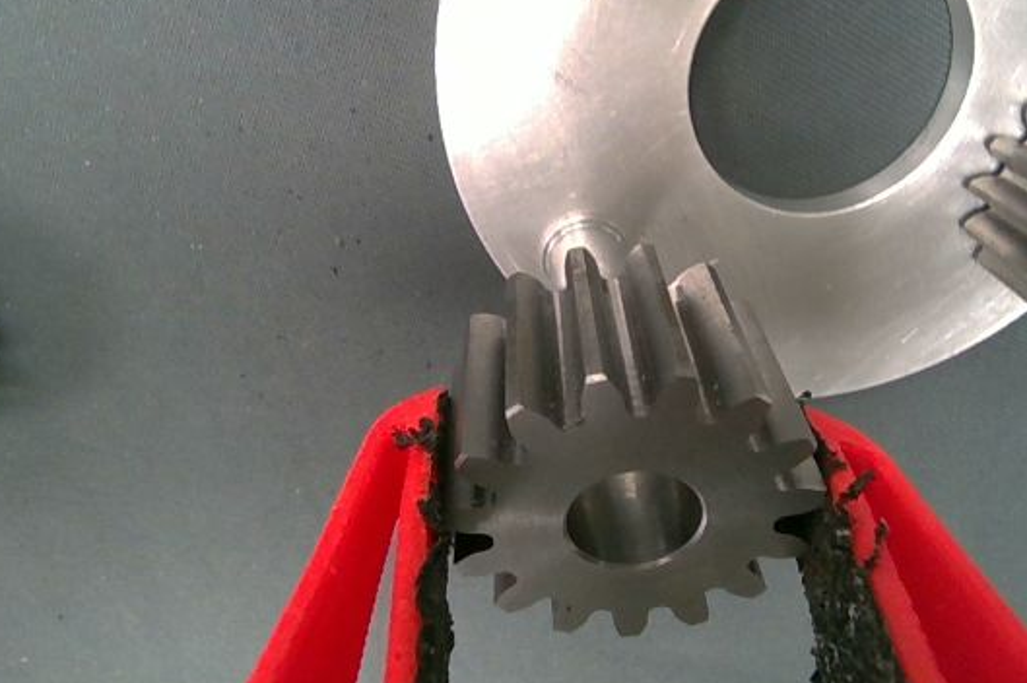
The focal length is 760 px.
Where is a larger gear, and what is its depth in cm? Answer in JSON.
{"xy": [633, 437], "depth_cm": 7.7}
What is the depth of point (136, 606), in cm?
19.1
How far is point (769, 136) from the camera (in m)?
0.144
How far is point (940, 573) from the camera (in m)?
0.068
